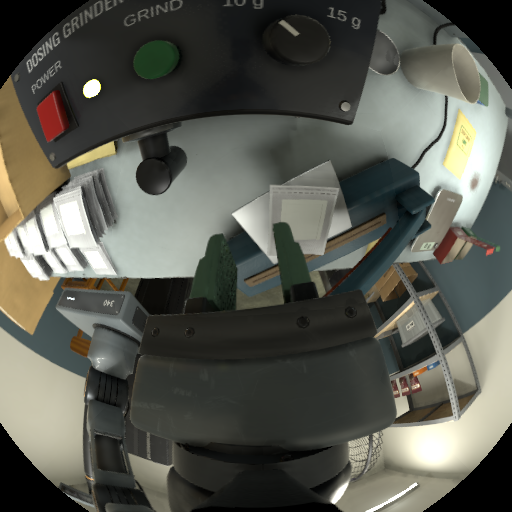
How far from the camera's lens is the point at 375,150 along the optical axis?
0.200 meters

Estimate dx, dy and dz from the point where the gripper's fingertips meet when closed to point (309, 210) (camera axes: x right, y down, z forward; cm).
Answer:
(5.9, -4.3, 5.4)

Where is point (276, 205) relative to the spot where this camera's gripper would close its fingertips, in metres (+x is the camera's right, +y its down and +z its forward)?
(0.023, -0.046, 0.049)

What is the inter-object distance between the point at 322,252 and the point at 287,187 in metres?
0.100

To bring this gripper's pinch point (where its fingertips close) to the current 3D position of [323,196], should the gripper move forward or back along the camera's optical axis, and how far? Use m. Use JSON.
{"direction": "forward", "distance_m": 0.046}

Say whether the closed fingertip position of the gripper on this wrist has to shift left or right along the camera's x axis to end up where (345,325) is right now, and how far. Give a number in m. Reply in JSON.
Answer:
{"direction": "right", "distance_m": 0.033}

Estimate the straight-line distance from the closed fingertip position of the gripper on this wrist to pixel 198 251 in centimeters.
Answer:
21.2

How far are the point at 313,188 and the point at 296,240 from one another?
0.210 ft

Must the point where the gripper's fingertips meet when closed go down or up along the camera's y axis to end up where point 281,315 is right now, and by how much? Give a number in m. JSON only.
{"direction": "down", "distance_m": 0.027}

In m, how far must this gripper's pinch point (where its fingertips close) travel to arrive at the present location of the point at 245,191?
0.143

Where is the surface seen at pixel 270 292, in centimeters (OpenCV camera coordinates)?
(14.0, 35.2, 174.5)

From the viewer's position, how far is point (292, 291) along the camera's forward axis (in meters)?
0.076

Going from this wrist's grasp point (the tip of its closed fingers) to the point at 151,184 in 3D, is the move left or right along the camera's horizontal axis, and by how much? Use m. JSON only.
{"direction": "left", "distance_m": 0.074}

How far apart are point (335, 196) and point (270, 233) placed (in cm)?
8.3

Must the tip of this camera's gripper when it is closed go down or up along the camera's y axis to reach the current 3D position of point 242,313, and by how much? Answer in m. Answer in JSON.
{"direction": "down", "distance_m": 0.027}

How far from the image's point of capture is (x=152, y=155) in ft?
0.333

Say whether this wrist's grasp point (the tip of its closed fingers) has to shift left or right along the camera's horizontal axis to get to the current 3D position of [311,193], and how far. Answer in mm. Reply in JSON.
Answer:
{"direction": "right", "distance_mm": 59}

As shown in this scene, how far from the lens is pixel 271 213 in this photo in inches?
7.35

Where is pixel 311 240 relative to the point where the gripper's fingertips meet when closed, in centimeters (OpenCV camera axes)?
(6.8, -1.3, 8.0)

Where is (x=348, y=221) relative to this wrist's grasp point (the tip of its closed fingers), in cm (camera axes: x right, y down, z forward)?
(11.5, -3.7, 7.2)
